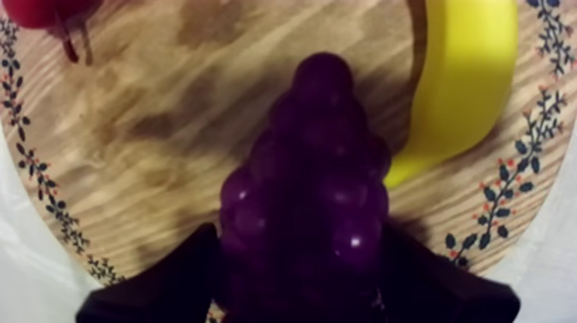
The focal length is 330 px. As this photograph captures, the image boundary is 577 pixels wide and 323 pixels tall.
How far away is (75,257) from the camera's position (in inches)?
7.00

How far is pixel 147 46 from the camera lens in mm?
141

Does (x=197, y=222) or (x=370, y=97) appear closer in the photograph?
(x=370, y=97)

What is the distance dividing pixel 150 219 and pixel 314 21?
0.130 m

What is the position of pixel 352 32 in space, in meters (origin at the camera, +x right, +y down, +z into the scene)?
(0.026, -0.054, 0.128)

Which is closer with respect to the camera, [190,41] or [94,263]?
[190,41]

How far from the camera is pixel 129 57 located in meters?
0.143

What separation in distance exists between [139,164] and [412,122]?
0.131 m

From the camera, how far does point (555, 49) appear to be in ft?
0.346

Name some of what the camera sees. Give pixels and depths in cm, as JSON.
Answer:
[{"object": "wooden board", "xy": [154, 129], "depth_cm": 15.3}]

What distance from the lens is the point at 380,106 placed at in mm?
136

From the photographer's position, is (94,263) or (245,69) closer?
(245,69)

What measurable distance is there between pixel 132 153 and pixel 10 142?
0.102m

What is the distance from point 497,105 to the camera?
9.7 centimetres

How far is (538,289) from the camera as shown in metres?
0.153

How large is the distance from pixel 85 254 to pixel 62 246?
0.038 meters

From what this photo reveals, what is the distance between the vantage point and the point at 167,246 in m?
0.170

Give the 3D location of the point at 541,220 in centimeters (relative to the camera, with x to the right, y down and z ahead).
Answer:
(13.8, 3.1, 14.1)
